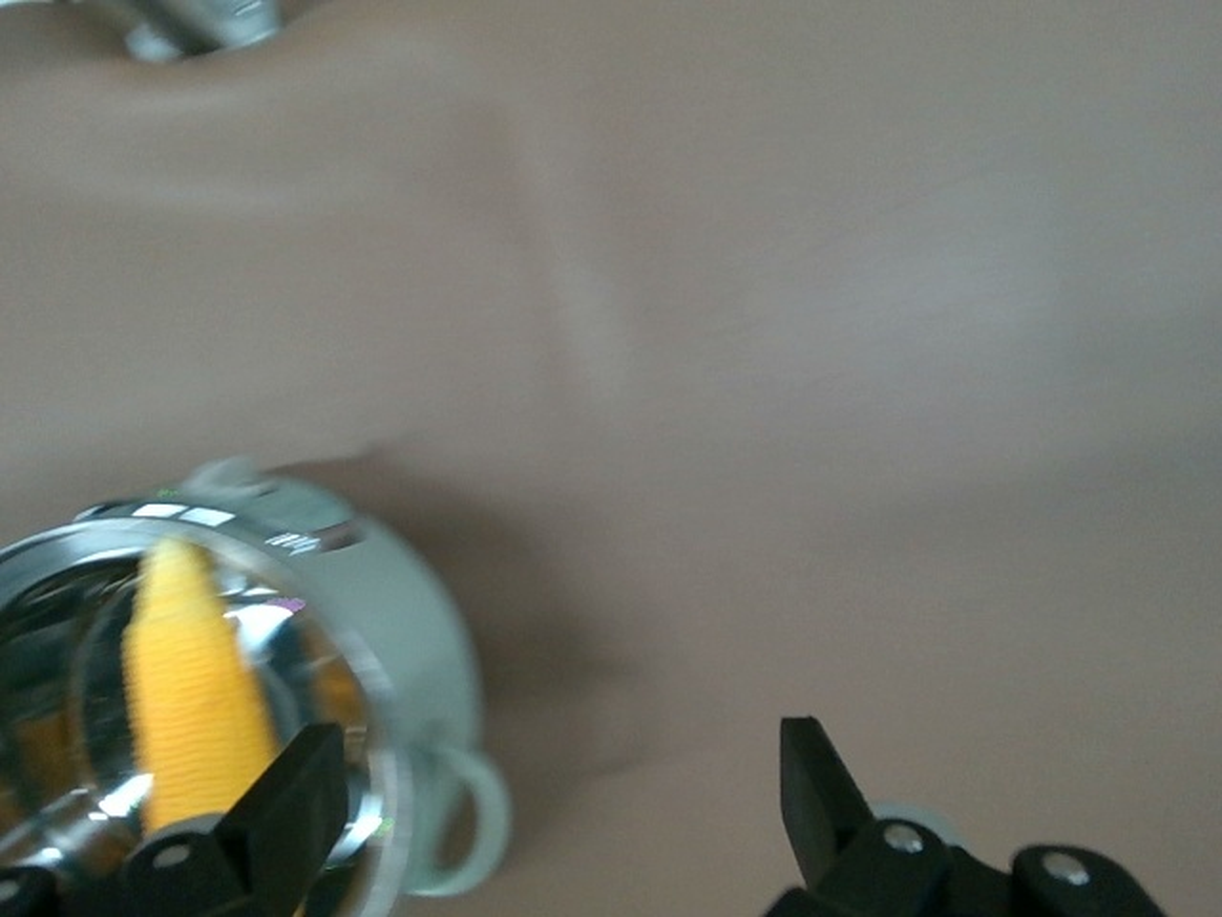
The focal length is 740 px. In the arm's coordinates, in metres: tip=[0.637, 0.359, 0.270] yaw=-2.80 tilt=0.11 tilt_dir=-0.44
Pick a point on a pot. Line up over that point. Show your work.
Pot: pixel (417, 621)
Spot straight below the gripper: (627, 545)
Gap right in the image: about -0.105 m
Gap up in the image: about -0.030 m
Image right, in the arm's axes = (cos(yaw), sin(yaw)) = (cos(-2.80), sin(-2.80)) = (-0.942, -0.335)
Image up, in the arm's axes = (-sin(yaw), cos(yaw)) = (0.335, -0.942)
Move = gap right * image right + gap up * image up = -0.105 * (-0.942, -0.335) + (-0.030) * (0.335, -0.942) = (0.089, 0.063) m
Target = tip + move = (0.637, 0.359) + (0.089, 0.063) = (0.726, 0.422) m
Distance to move = sqrt(0.089^2 + 0.063^2) = 0.109 m
Lined up before the move (within 0.02 m)? 0.109 >= 0.02, so no
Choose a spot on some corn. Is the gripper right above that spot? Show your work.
Corn: pixel (193, 688)
Spot straight below the gripper: (627, 545)
Gap right in the image: about -0.163 m
Gap up in the image: about -0.031 m
Image right, in the arm's axes = (cos(yaw), sin(yaw)) = (cos(-2.80), sin(-2.80)) = (-0.942, -0.335)
Image up, in the arm's axes = (-sin(yaw), cos(yaw)) = (0.335, -0.942)
Move = gap right * image right + gap up * image up = -0.163 * (-0.942, -0.335) + (-0.031) * (0.335, -0.942) = (0.143, 0.084) m
Target = tip + move = (0.637, 0.359) + (0.143, 0.084) = (0.780, 0.443) m
Distance to move = sqrt(0.143^2 + 0.084^2) = 0.166 m
Lined up (within 0.02 m)? 0.166 >= 0.02, so no
